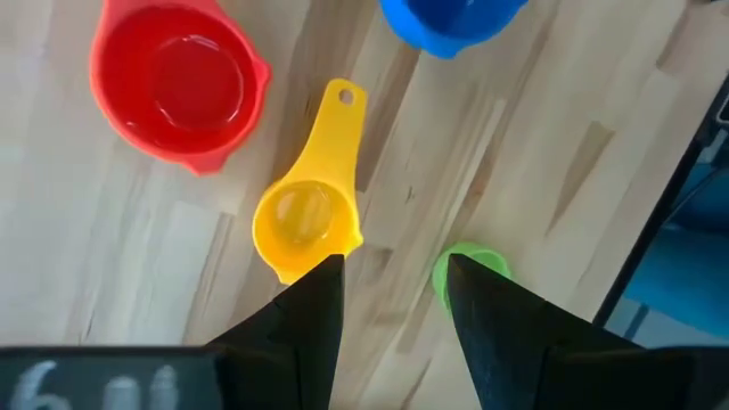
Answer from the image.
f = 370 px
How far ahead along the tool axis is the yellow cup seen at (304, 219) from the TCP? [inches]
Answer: 6.7 inches
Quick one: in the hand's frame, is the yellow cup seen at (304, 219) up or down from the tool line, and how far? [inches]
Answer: down 2.0 inches
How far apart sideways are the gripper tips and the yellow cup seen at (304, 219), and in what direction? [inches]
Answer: left 2.3 inches
